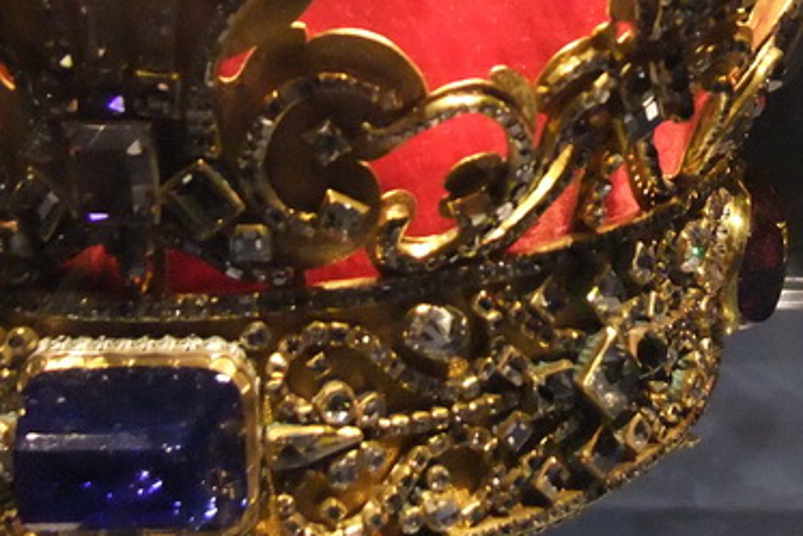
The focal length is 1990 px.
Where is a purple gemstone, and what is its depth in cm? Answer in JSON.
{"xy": [132, 450], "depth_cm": 34.6}
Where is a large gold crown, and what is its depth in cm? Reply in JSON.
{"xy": [186, 95], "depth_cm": 35.1}
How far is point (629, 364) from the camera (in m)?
0.39
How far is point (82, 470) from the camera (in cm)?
34.6
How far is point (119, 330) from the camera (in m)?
0.36
